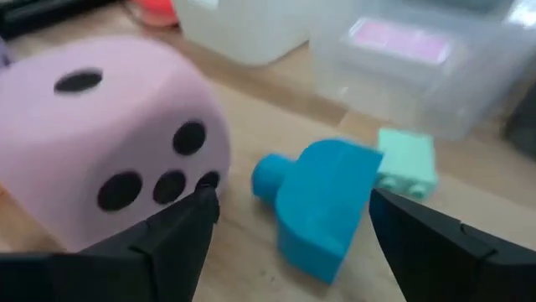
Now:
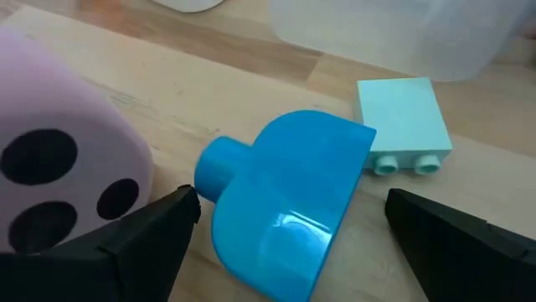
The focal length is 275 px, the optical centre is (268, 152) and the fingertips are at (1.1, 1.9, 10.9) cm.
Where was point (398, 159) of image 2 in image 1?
[396, 182]
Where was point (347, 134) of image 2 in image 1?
[361, 156]
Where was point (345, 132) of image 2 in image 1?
[360, 154]
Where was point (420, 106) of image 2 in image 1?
[419, 150]
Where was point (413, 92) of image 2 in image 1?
[414, 140]
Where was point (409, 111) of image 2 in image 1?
[411, 152]
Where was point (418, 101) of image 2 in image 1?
[418, 146]
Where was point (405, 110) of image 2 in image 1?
[408, 151]
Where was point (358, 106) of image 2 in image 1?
[376, 146]
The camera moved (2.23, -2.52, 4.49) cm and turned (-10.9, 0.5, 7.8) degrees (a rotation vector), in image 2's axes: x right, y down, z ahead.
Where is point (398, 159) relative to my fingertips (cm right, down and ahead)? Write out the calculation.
Same point in image 1: (396, 182)
Lens distortion: small
Corrected for the turn = (396, 182) rotated by (10.9, -0.5, -7.8) degrees = (393, 112)
Shift in y = 112 - 159 = -47 px
Pixels from centre = 112 - 152 = -40 px
Depth = (focal length * move down - pixels from centre * move ahead) / shift = (275 * (-2.52) - (-40) * 4.49) / (-47) = (-693 - (-179.6)) / (-47) = -513.4 / (-47) = 10.9 cm
Right of the camera = (x - centre x) * depth / focal length = (398 - 268) * 10.9 / 275 = 5.2 cm
Down from the camera = (y - centre y) * depth / focal length = (159 - 152) * 10.9 / 275 = 0.3 cm
Offset = (right, down, depth) - fingertips = (5.2, 0.3, 10.9) - (1.1, 1.9, 10.9) = (4.1, -1.6, 0.0) cm
Between the fingers? maybe
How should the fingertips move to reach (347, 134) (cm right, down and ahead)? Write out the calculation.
Same point in image 1: (361, 156)
Lens distortion: small
Corrected for the turn = (361, 156) rotated by (10.9, -0.5, -7.8) degrees = (356, 91)
Shift in y = 91 - 134 = -43 px
Pixels from centre = 91 - 152 = -61 px
Depth = (focal length * move down - pixels from centre * move ahead) / shift = (275 * (-2.52) - (-61) * 4.49) / (-43) = (-693 - (-273.89)) / (-43) = -419.11 / (-43) = 9.7 cm
Right of the camera = (x - centre x) * depth / focal length = (347 - 268) * 9.7 / 275 = 2.8 cm
Down from the camera = (y - centre y) * depth / focal length = (134 - 152) * 9.7 / 275 = -0.6 cm
Offset = (right, down, depth) - fingertips = (2.8, -0.6, 9.7) - (1.1, 1.9, 10.9) = (1.7, -2.5, -1.2) cm
Between the fingers? no
